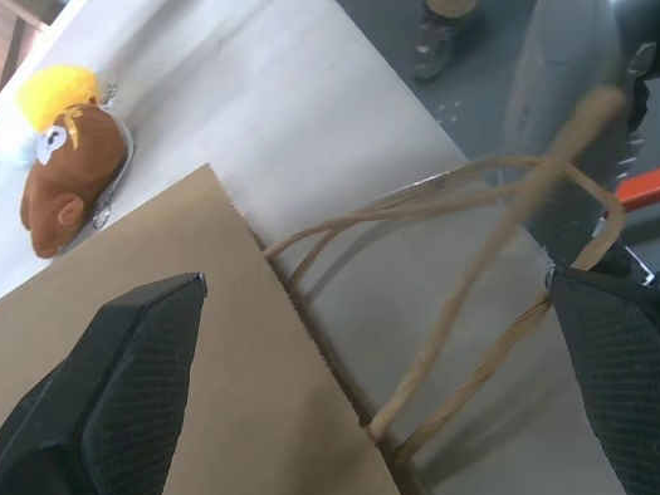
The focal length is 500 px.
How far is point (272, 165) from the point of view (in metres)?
0.25

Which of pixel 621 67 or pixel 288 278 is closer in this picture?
pixel 288 278

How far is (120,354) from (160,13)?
0.47 metres

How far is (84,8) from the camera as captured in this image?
2.196ft

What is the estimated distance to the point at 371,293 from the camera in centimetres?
17.1

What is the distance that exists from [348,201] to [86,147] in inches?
8.70

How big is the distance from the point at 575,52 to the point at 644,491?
310 millimetres

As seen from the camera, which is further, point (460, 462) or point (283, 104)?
point (283, 104)

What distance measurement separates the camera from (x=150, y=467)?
0.07 meters

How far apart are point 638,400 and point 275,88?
0.25 metres

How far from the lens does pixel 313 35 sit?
11.02 inches

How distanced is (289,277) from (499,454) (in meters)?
0.11

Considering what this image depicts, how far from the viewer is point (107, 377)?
6.2 cm

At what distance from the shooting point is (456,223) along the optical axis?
0.16 meters

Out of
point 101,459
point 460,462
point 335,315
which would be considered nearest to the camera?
point 101,459

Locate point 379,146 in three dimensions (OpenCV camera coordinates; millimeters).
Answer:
(21, -42, 206)

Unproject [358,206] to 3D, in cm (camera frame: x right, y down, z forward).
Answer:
(1.2, -1.6, 19.6)

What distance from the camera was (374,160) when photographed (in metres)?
0.20

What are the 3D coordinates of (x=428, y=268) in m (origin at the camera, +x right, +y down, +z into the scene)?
(0.032, 0.007, 0.163)

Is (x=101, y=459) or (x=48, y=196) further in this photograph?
(x=48, y=196)

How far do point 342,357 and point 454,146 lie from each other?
8.6cm

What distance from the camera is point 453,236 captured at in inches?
6.39

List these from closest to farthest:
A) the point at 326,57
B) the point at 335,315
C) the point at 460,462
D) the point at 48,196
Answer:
the point at 460,462, the point at 335,315, the point at 326,57, the point at 48,196
